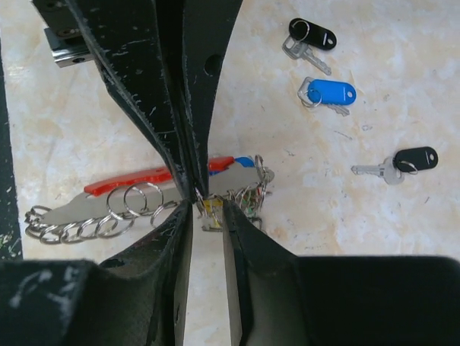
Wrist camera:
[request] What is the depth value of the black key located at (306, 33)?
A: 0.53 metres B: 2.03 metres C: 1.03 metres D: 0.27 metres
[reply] D
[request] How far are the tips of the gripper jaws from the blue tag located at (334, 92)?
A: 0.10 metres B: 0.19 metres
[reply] B
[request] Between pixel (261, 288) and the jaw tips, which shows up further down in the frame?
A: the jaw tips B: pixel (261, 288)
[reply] B
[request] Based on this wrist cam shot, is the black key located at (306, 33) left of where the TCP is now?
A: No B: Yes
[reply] A
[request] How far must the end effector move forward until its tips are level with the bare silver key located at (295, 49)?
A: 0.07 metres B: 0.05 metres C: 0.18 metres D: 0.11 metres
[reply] C
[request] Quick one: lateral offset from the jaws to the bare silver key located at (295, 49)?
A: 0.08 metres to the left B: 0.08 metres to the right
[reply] B
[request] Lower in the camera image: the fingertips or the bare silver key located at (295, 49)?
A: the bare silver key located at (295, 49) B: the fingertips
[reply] B
